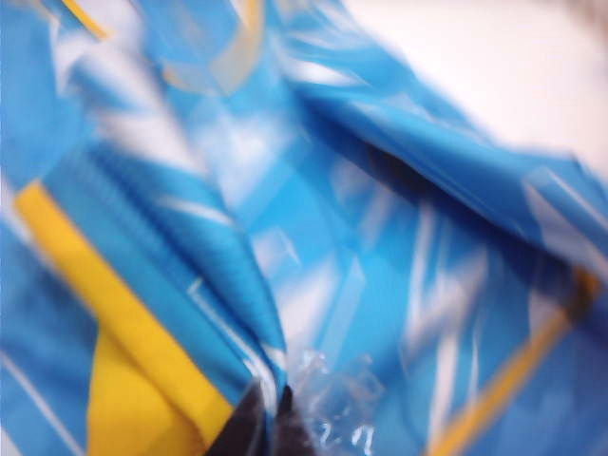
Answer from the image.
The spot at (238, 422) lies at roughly 82 mm from the camera.
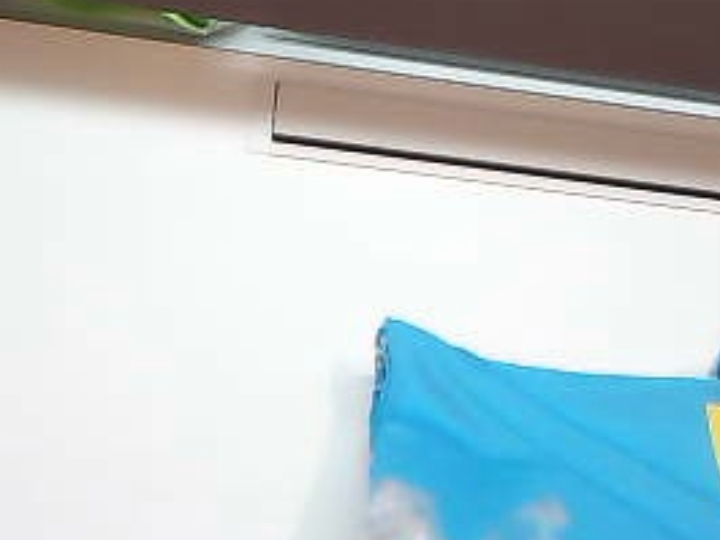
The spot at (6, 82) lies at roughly 667 mm from the camera.
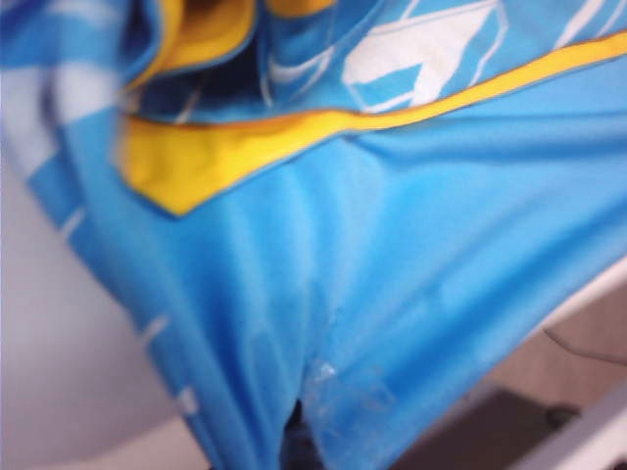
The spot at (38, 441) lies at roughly 131 mm from the camera.
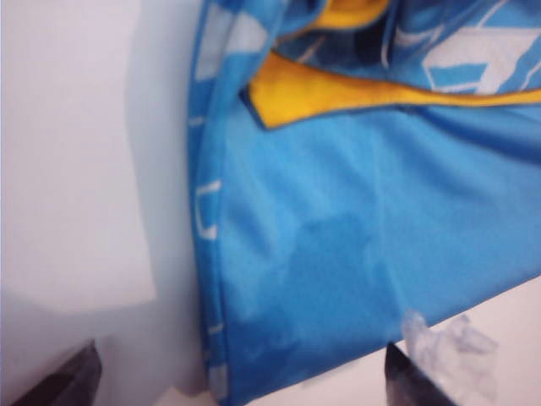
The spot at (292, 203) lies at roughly 141 mm from the camera.
